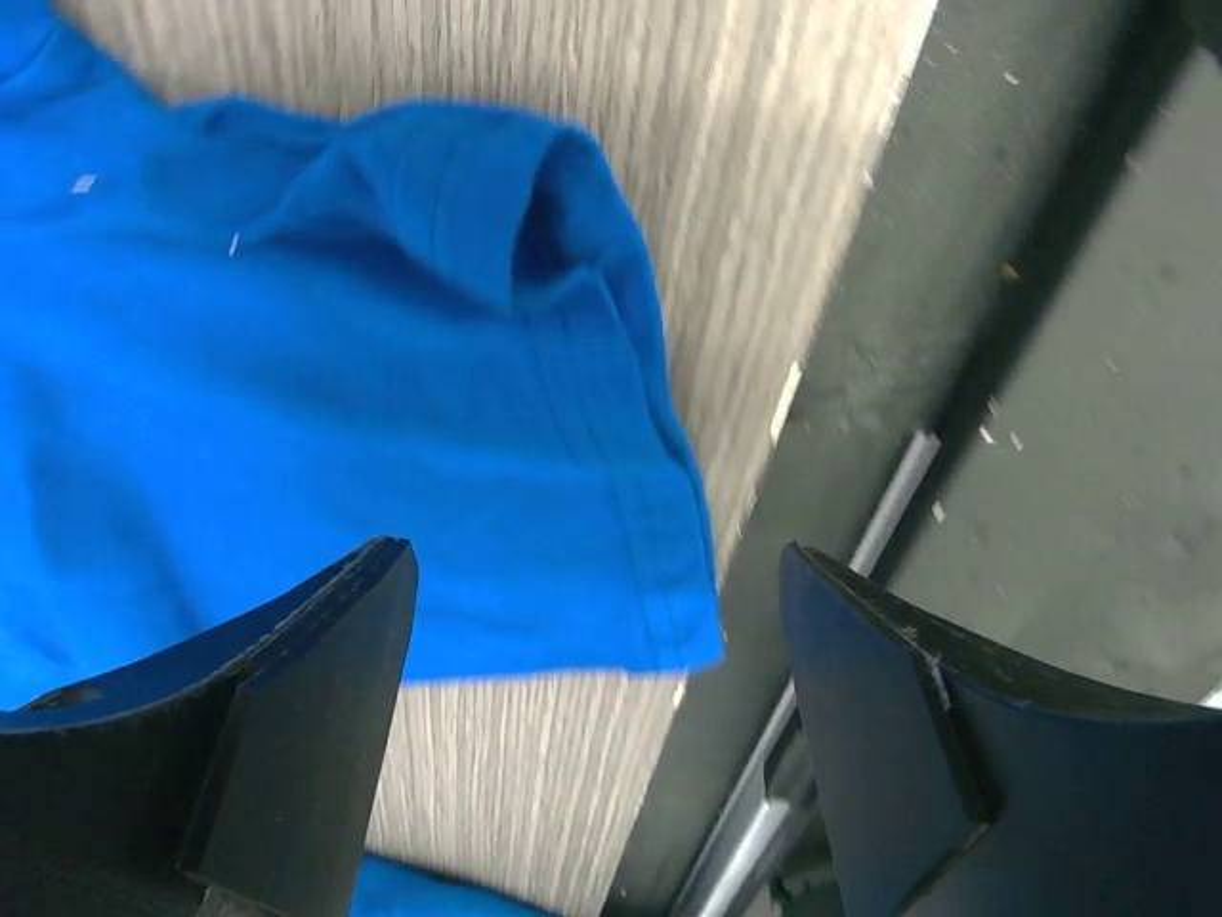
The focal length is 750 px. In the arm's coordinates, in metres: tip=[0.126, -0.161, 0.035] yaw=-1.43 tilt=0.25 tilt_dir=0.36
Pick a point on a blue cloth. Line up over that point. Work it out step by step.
Blue cloth: pixel (294, 339)
Spot straight below the gripper: (601, 492)
Error right in the image ≈ -0.059 m
Error up in the image ≈ 0.037 m
Image right, in the arm's axes = (cos(yaw), sin(yaw)) = (cos(-1.43), sin(-1.43)) = (0.140, -0.990)
Image up, in the arm's axes = (-sin(yaw), cos(yaw)) = (0.990, 0.140)
Move = error right × image right + error up × image up = -0.059 × (0.140, -0.990) + 0.037 × (0.990, 0.140) = (0.028, 0.064) m
Goal = tip + move = (0.126, -0.161) + (0.028, 0.064) = (0.154, -0.097) m
Length of the move = √(0.028² + 0.064²) = 0.070 m
Lined up before the move (within 0.02 m)? 0.070 ≥ 0.02, so no
